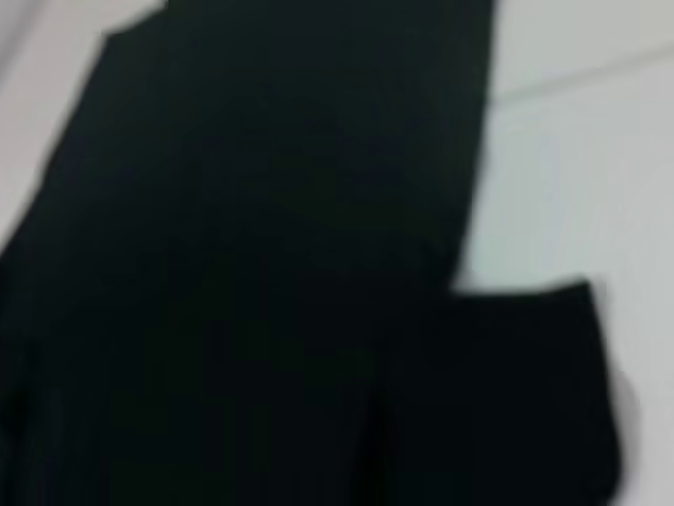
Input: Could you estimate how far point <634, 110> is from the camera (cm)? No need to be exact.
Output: 34cm
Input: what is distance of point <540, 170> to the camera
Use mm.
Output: 355mm
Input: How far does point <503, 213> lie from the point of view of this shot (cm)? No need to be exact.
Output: 35cm
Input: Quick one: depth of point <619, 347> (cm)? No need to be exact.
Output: 28cm
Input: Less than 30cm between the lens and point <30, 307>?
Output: Nope
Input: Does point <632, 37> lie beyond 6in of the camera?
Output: Yep
